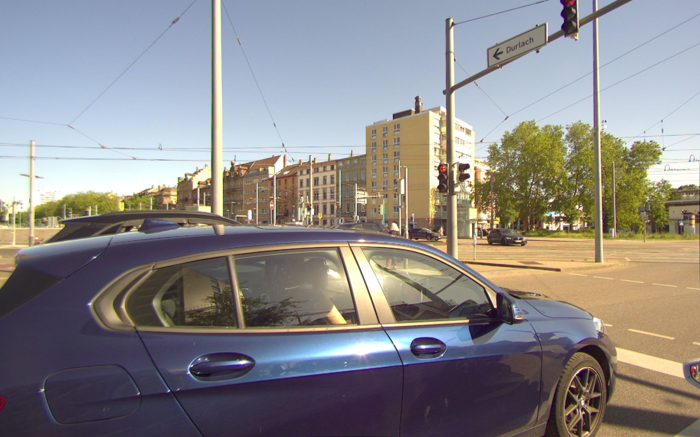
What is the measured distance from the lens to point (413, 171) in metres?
69.9

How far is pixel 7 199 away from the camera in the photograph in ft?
86.2

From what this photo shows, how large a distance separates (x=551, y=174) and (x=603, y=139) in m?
13.9

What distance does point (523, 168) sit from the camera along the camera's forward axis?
6225 centimetres

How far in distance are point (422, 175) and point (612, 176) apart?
3110 centimetres

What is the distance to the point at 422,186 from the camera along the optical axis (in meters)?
68.6

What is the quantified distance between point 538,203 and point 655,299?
2924 inches

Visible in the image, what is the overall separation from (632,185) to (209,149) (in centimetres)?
7412

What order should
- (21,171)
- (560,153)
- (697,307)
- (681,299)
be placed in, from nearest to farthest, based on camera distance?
(697,307)
(681,299)
(21,171)
(560,153)

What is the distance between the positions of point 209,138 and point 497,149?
6957 cm

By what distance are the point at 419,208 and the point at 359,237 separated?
68294 mm

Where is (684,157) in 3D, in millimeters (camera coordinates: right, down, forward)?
(20102, -3707, 21727)

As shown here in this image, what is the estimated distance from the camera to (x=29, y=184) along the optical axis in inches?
986

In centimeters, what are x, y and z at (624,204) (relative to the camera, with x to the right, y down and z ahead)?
(4726, -282, 6236)

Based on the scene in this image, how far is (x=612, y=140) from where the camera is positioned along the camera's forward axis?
7188 centimetres

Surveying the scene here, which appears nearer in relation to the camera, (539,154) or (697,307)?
(697,307)

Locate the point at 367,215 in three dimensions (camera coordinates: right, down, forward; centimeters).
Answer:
(325, -127, 7753)

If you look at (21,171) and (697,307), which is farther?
(21,171)

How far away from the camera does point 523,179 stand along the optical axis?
2431 inches

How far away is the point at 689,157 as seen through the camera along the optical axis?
2141 centimetres

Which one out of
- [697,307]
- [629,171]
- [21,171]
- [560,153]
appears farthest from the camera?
[629,171]

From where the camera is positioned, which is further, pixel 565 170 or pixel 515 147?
pixel 515 147

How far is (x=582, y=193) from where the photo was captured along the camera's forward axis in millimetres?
61708
